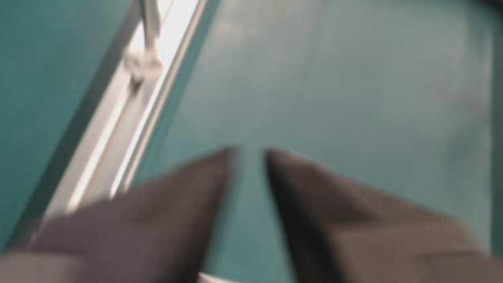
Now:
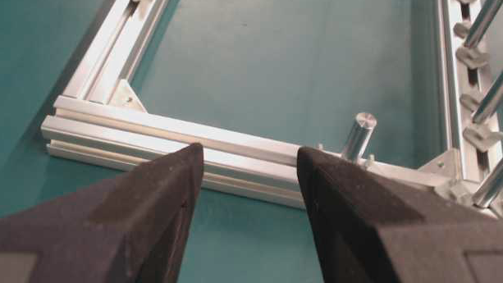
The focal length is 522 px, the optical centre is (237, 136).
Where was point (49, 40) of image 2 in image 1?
[31, 123]
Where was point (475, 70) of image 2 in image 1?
out of view
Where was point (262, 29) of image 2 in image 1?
[301, 104]
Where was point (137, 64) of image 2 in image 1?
[139, 163]
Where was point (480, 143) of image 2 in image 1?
out of view
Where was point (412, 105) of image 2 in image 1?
[491, 226]
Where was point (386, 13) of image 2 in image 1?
[460, 78]
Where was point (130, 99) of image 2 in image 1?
hidden
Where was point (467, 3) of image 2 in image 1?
out of view
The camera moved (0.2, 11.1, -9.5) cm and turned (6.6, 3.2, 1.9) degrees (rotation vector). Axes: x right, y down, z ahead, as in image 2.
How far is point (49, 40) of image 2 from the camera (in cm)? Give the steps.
Match in image 1: (31, 123)
Lens distortion: small
Corrected for the turn = (31, 123) rotated by (-6.6, -3.2, -1.9) degrees = (-4, 191)
Disparity in y = 191 - 40 = 151 px
Pixels from centre = 191 - 136 = 55 px
Depth = (focal length × move down - pixels from centre × move ahead) / disparity = (522 × 11.1 - 55 × (-9.5)) / 151 = (5794.2 - (-522.5)) / 151 = 6316.7 / 151 = 41.8 cm
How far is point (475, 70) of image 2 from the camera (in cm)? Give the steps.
Match in image 1: out of view, so can't triangulate
Depth ≈ 40.8 cm
